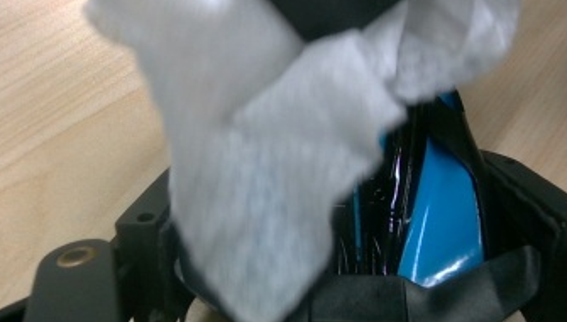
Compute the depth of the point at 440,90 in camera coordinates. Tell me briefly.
6.9 centimeters from the camera.
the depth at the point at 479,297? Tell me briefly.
6.2 centimeters or so.
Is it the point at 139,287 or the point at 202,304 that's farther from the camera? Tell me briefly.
the point at 202,304
